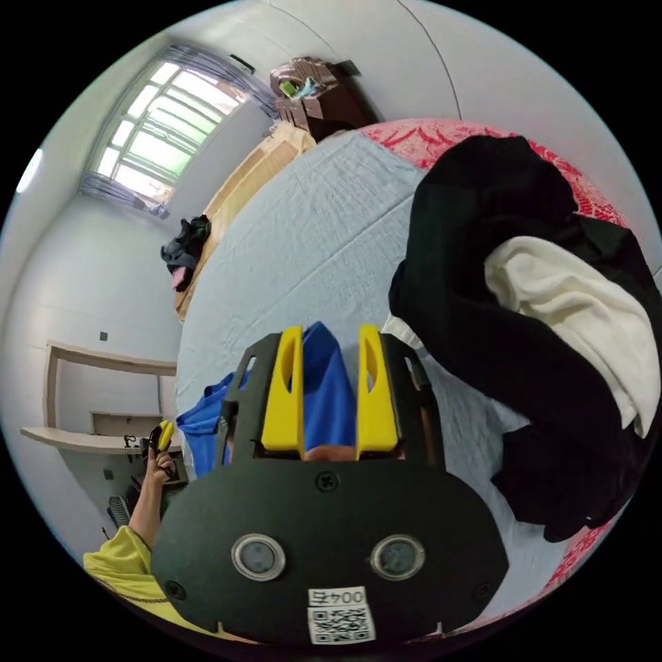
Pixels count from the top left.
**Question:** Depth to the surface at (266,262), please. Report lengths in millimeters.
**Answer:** Around 372 millimeters.

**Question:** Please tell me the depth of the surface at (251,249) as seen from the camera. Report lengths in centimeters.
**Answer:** The surface at (251,249) sits about 42.1 centimeters away.

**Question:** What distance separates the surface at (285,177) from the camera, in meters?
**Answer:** Depth: 0.415 meters.

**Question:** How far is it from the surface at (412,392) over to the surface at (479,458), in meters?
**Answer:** About 0.165 meters.

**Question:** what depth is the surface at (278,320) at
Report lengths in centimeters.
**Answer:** That's 31.9 centimeters.

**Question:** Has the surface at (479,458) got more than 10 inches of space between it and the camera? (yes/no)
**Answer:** no

